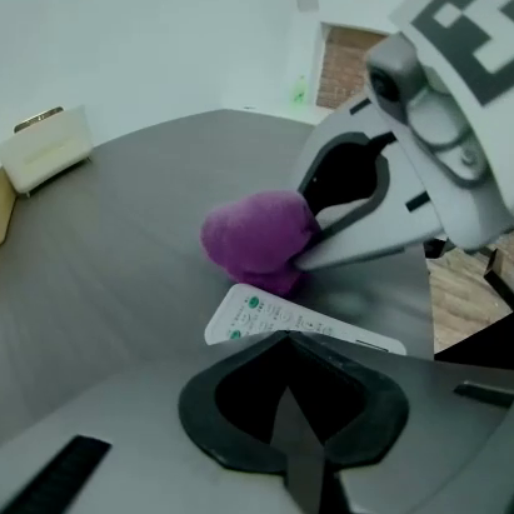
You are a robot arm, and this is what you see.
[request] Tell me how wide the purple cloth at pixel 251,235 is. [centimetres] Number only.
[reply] 6.6
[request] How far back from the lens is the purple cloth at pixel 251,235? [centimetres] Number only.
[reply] 11.5
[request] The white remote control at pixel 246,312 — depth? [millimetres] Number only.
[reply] 112
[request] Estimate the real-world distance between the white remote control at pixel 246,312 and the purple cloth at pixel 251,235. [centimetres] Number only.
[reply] 4.8
